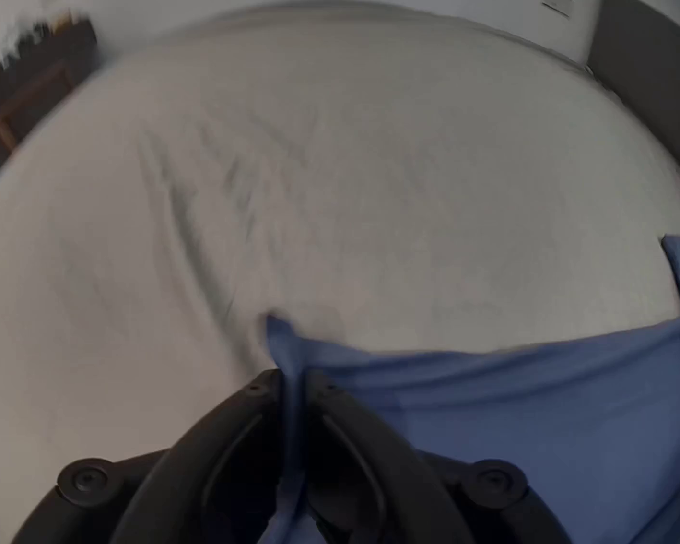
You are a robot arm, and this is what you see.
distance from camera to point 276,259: 17.1 centimetres
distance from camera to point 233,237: 17.8 centimetres
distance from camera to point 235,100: 27.3 centimetres
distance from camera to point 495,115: 28.4 centimetres
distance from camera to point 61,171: 22.0 centimetres
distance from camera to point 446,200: 20.3 centimetres
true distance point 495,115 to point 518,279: 24.6 centimetres
